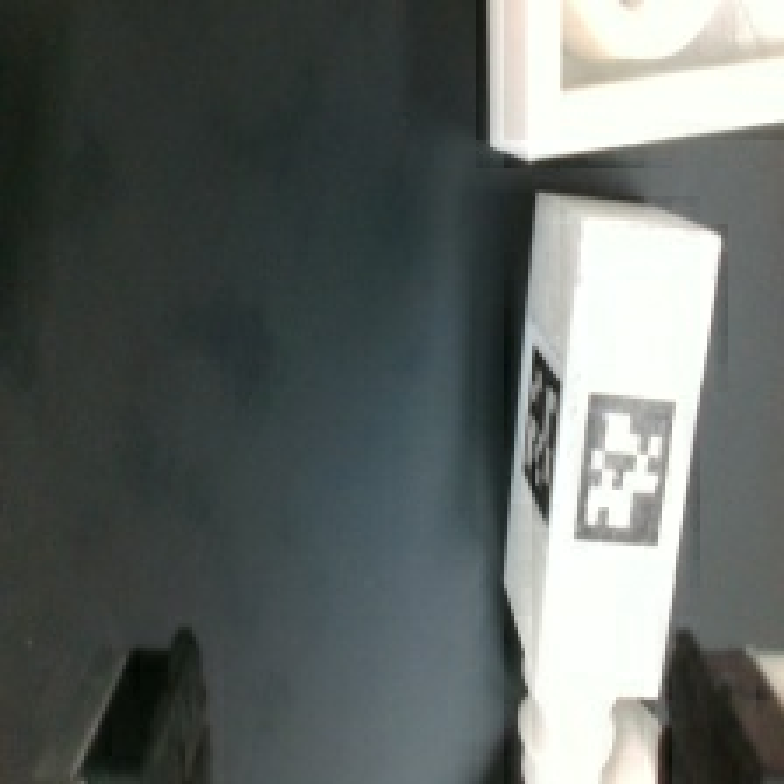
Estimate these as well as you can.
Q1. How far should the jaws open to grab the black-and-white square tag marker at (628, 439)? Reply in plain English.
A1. It measures about 2 cm.

